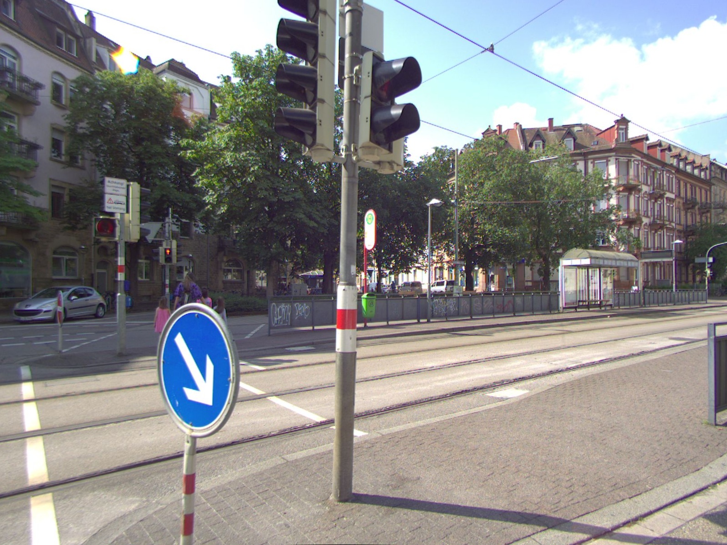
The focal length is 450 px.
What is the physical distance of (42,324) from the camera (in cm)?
1448

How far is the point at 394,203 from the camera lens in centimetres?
2854

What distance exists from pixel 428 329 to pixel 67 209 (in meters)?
22.8

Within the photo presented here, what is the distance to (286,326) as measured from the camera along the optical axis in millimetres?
14244

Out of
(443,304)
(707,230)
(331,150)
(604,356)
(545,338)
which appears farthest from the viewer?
(707,230)

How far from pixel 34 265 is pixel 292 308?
863 inches

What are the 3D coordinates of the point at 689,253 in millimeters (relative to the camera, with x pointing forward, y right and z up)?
(59486, 41916, 2376)

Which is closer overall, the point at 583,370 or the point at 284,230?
the point at 583,370

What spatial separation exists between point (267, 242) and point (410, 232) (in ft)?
42.8

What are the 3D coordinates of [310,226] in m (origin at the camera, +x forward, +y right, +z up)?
(22.73, -2.75, 2.26)

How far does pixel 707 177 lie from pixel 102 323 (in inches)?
3281

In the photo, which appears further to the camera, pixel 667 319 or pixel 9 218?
pixel 9 218

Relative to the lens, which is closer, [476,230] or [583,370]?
[583,370]

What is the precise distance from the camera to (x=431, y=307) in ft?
52.6

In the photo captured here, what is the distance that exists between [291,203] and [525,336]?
43.9 ft

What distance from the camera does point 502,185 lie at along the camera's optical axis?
34.0 m

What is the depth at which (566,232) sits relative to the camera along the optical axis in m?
38.1

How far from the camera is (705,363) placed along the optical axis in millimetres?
4623

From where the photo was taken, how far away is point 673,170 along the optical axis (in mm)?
61160

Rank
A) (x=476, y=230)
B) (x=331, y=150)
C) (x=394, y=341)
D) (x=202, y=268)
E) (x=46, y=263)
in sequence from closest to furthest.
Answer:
(x=331, y=150)
(x=394, y=341)
(x=46, y=263)
(x=476, y=230)
(x=202, y=268)

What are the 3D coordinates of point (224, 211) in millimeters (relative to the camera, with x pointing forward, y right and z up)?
(23374, -7367, 3083)

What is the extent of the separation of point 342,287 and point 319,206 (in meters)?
20.9

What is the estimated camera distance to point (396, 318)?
15077mm
